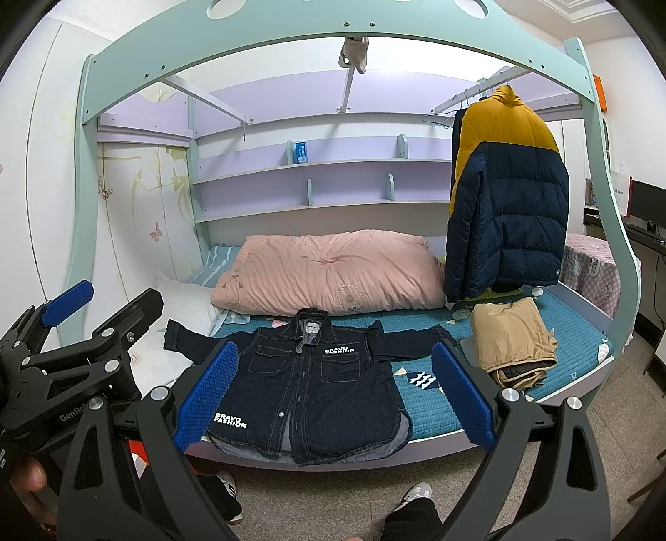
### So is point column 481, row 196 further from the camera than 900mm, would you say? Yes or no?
no

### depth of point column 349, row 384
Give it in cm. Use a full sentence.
In camera coordinates, point column 349, row 384 has a depth of 66.8cm.

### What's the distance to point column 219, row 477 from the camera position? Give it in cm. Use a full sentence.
The camera sees point column 219, row 477 at a depth of 63.8cm.

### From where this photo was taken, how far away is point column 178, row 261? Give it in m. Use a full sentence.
Measured from the camera, point column 178, row 261 is 1.232m away.

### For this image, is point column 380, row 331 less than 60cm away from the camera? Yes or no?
no

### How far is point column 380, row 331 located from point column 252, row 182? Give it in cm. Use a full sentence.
Going straight from point column 380, row 331 to point column 252, row 182 covers 109.2cm.

